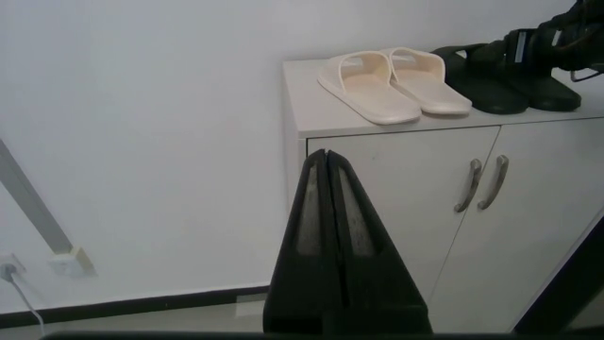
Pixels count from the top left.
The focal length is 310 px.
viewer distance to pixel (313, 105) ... 14.4 inches.
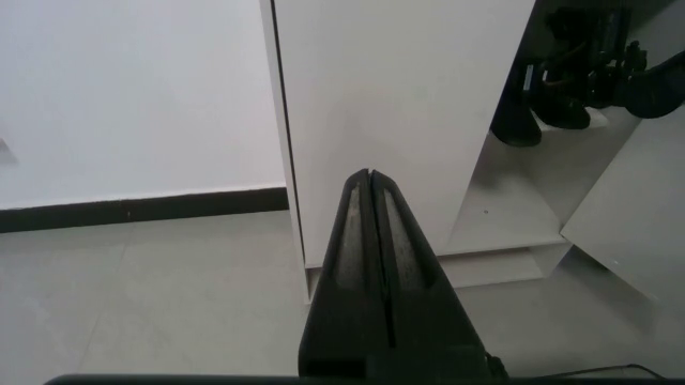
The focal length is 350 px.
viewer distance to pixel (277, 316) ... 24.6 inches.
